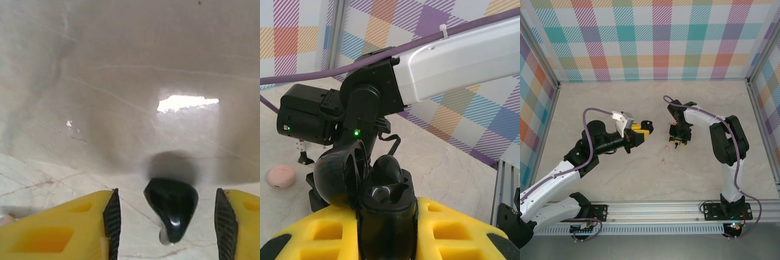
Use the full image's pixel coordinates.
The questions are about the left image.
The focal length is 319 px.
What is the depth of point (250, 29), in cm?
7.3
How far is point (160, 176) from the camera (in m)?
0.100
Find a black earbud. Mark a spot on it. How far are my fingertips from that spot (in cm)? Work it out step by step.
Where the fingertips would meet: pixel (167, 206), depth ≈ 9.3 cm
Black earbud: pixel (172, 205), depth ≈ 9.4 cm
Ahead = object depth - fingertip depth = 9.4 - 9.3 = 0.1 cm
Right of the fingertips ≈ 0.1 cm
Down from the fingertips ≈ 0.0 cm
Distance = √(ahead² + right² + down²) = √(0.1² + 0.1² + 0.0²) = 0.1 cm
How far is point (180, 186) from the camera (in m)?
0.097
